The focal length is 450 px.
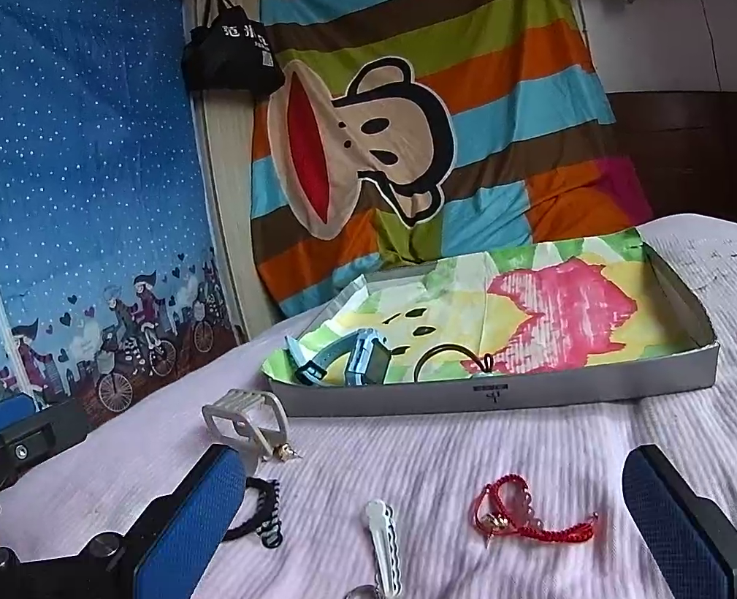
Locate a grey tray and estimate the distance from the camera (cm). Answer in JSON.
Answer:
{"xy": [499, 395], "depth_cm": 28.8}

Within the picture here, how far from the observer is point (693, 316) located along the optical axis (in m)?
0.29

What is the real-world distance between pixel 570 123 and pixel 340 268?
91.5 centimetres

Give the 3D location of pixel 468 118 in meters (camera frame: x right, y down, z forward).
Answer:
(0.340, -0.649, 1.480)

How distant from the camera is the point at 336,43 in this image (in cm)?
158.6

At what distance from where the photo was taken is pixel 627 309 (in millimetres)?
367

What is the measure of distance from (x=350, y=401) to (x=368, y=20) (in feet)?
5.56

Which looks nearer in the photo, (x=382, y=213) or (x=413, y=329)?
(x=413, y=329)

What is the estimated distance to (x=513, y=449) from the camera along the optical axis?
241 millimetres

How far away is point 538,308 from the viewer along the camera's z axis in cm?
42.3

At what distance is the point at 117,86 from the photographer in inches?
37.50

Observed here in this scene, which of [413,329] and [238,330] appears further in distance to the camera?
[238,330]

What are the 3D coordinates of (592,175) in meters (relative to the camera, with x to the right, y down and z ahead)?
(0.710, -0.411, 1.285)

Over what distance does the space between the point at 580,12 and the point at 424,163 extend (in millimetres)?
919

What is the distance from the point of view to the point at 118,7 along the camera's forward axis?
0.93m

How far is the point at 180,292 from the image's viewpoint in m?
1.15

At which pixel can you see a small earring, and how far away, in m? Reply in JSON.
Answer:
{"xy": [288, 451], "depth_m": 0.290}

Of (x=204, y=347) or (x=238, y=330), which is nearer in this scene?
(x=204, y=347)

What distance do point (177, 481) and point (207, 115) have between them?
1.37m

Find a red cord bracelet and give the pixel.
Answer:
[521,515]

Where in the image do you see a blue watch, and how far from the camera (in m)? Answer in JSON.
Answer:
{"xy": [355, 366], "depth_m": 0.335}

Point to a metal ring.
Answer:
(383,552)
